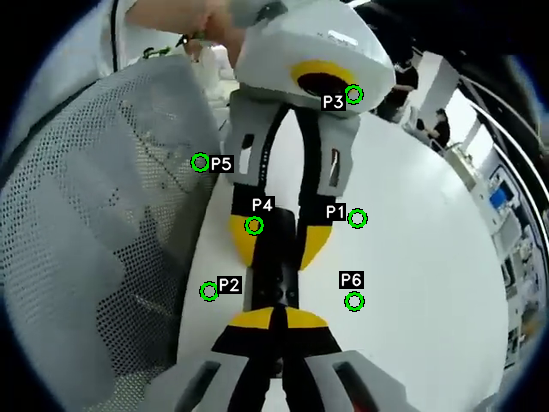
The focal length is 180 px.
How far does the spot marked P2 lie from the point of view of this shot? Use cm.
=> 13.5
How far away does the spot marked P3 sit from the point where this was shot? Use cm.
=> 6.4
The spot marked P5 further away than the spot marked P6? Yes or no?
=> yes
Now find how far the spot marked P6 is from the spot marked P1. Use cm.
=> 10.7
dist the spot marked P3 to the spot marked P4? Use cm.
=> 10.8
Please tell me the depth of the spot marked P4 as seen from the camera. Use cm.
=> 13.5
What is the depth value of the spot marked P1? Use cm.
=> 21.6
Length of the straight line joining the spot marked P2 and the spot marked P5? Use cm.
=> 15.3
